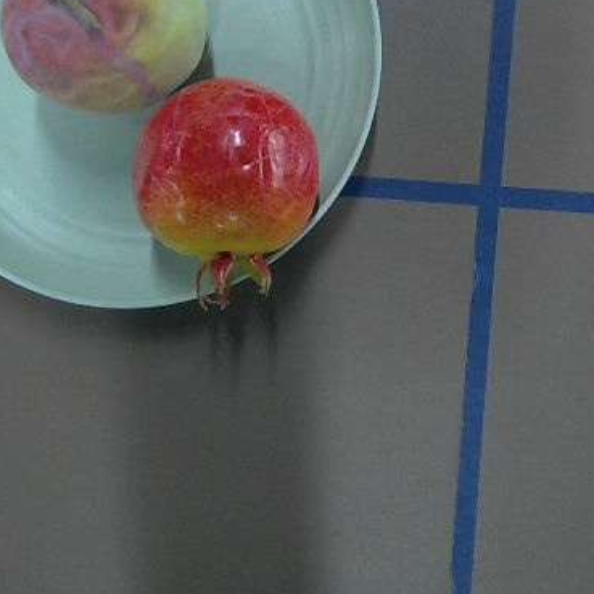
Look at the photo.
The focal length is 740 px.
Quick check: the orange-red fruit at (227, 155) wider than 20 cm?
no
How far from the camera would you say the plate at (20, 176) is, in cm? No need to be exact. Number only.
36
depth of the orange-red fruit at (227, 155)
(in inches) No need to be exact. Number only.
11
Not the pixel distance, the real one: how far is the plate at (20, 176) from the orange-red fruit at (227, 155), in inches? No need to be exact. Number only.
5
